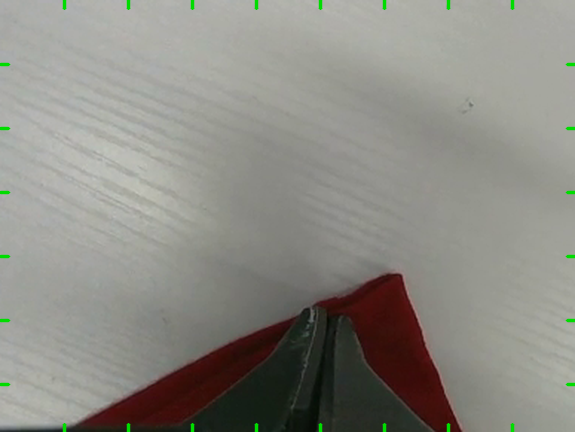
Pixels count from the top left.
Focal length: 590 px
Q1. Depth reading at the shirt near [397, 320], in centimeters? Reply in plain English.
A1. The estimated depth of the shirt near [397, 320] from the camera is 15.3 centimetres.

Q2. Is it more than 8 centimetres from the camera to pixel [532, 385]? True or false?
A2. true

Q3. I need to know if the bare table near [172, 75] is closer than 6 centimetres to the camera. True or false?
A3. false

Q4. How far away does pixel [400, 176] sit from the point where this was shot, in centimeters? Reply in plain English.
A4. The distance between the lens and pixel [400, 176] is 15.3 centimetres.

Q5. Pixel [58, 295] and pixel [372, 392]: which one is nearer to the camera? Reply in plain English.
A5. Of pixel [58, 295] and pixel [372, 392], nearest the camera position is pixel [372, 392].

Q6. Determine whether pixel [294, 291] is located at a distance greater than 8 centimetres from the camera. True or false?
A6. true

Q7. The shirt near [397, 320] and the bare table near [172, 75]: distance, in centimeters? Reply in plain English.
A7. The direct distance between the shirt near [397, 320] and the bare table near [172, 75] works out to 8.4 centimetres.

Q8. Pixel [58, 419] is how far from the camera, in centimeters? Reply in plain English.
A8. In this image, the depth of pixel [58, 419] is roughly 15.0 centimetres.

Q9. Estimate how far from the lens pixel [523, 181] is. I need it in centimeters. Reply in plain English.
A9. Pixel [523, 181] appears at a camera distance of 15.6 centimetres.

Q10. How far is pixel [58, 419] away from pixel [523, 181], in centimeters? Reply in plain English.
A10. The direct distance between pixel [58, 419] and pixel [523, 181] works out to 13.7 centimetres.

